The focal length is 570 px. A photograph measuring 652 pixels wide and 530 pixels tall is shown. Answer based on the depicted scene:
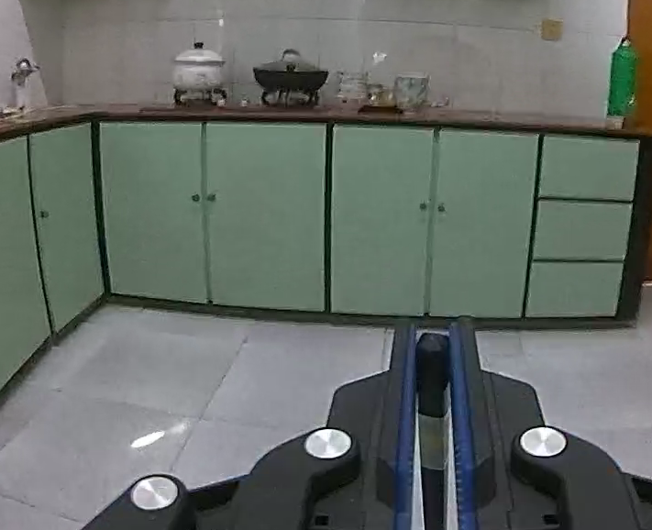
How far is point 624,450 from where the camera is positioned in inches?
51.14

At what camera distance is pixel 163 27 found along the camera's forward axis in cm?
236.9

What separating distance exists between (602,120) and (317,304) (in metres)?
1.32

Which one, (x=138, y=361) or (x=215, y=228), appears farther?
(x=215, y=228)

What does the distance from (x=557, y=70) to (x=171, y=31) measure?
1.76 m

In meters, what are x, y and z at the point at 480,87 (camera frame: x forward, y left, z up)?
(2.261, -0.656, 0.759)

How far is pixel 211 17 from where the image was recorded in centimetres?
232.5

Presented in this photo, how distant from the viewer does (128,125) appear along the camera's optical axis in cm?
199.1

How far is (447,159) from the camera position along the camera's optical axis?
1.85 meters

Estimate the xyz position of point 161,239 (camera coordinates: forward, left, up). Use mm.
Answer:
(2123, 640, 83)

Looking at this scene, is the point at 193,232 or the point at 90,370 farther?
the point at 193,232

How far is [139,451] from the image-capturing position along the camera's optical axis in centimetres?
137.4

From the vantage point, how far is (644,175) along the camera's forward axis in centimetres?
175.7

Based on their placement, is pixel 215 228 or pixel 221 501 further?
pixel 215 228

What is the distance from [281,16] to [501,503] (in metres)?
2.48

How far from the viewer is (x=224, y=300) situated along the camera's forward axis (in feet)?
7.11

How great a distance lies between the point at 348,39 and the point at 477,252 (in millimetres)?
1075
